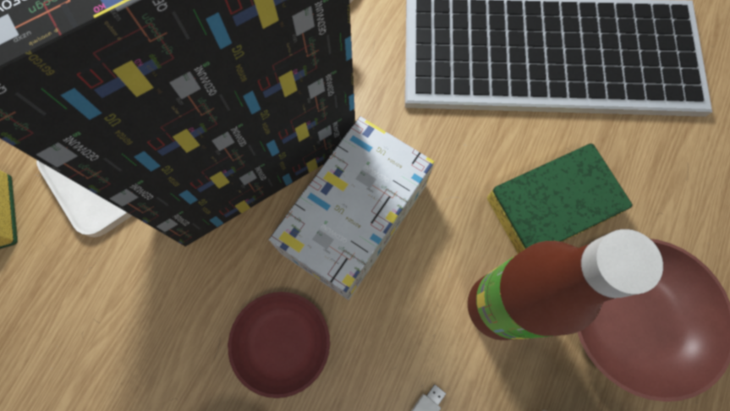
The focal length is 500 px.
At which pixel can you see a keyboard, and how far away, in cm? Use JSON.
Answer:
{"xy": [554, 55], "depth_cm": 50.5}

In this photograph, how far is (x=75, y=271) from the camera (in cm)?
46.2

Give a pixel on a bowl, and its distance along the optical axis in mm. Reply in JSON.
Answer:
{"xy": [278, 344], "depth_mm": 439}

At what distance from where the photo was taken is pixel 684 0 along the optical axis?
527 mm

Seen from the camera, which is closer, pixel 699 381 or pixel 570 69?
pixel 699 381

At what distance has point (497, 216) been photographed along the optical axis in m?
0.47

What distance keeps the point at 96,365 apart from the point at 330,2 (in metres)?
0.37

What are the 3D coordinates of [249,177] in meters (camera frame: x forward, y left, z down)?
(0.419, 0.097, -0.024)

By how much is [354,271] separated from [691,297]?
299 millimetres

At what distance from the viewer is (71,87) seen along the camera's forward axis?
0.23m

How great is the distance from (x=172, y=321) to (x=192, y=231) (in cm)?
8.4

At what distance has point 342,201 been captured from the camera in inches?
16.30

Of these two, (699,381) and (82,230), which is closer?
(699,381)

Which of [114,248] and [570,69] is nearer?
[114,248]

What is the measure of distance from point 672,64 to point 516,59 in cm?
15.5

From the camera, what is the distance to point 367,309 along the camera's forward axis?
17.78 inches

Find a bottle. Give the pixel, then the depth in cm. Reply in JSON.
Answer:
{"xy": [562, 285], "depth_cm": 27.2}

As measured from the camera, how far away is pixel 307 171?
0.48 metres

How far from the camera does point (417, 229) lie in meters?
0.47

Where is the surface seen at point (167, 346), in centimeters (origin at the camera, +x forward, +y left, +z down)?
(44.3, 17.6, 12.5)
